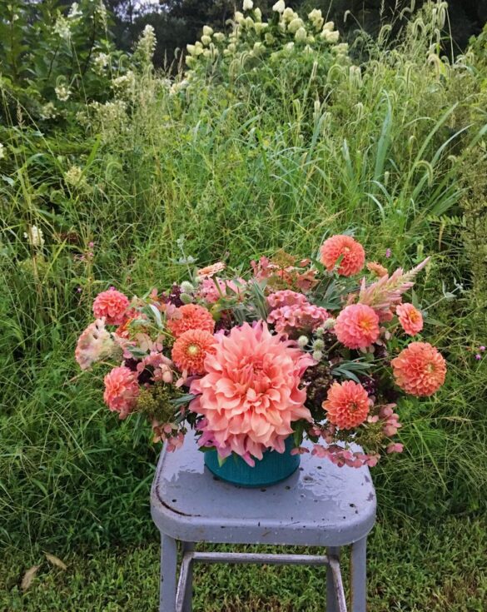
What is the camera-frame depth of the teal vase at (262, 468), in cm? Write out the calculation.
Opposite edges: (206, 467), (299, 455)
Physical size parallel to the image plane ≈ 17.2 cm
Apparent size = √((299 - 206)² + (467 - 455)²) = 94 px
Focal length ≈ 570 px
Distance = focal length · physical size / apparent size = 570 · 17.2 / 94 = 104.3 cm
